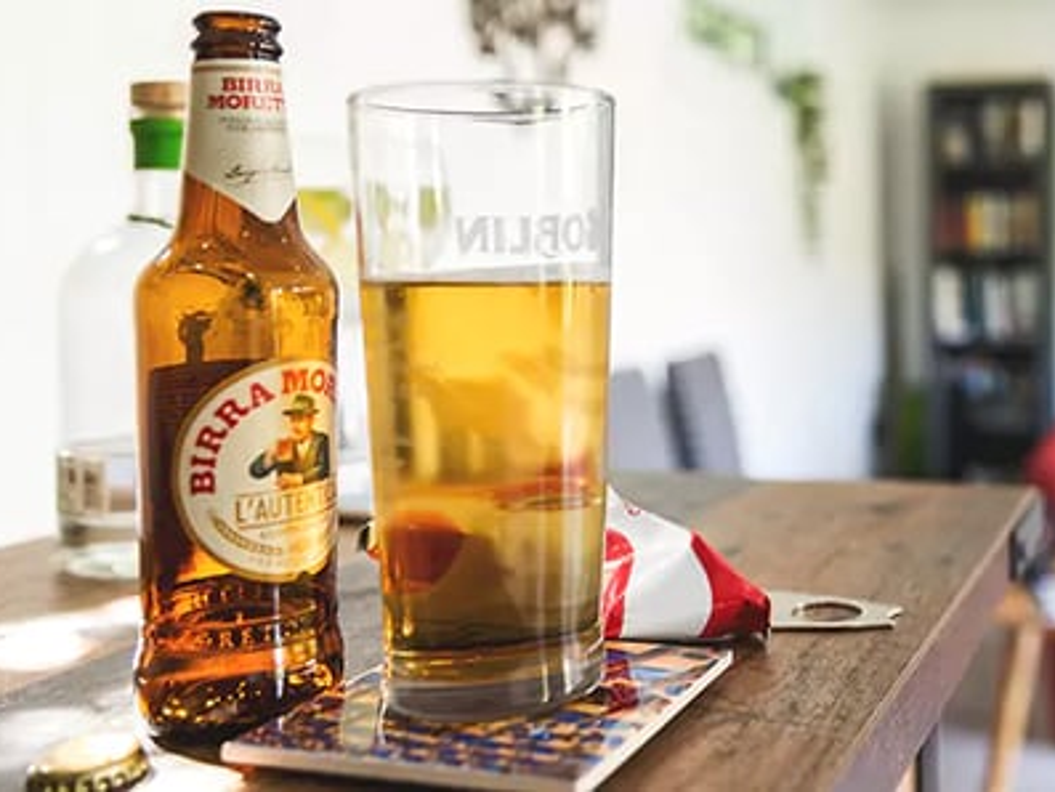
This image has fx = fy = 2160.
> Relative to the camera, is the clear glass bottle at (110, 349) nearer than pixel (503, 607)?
Nope.
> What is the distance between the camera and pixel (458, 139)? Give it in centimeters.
66.0 cm.
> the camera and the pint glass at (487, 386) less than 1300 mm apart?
Yep.
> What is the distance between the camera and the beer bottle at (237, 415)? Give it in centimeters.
67.2 cm.
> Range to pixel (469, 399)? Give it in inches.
25.6 in.
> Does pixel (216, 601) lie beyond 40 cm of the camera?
Yep.
